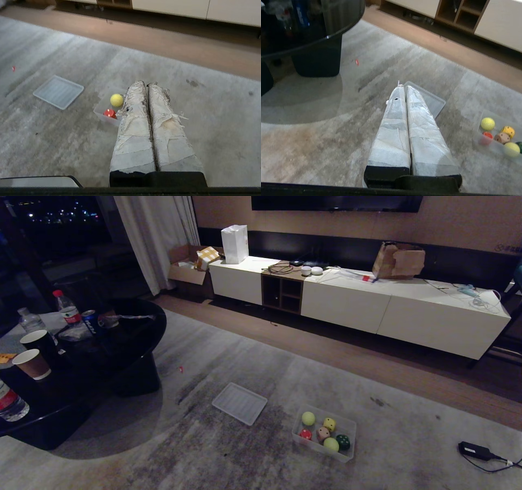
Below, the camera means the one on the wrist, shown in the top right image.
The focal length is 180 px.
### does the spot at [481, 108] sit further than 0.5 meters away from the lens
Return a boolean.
True

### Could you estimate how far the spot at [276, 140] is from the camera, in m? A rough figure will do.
The spot at [276, 140] sits about 0.77 meters away.

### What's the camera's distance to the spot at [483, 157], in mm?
The spot at [483, 157] sits about 836 millimeters away.

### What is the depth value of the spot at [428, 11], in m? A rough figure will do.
Somewhere near 1.66 meters.

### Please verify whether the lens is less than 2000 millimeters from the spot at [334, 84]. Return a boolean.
True

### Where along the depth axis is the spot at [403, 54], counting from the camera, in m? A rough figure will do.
It's 1.37 meters away.

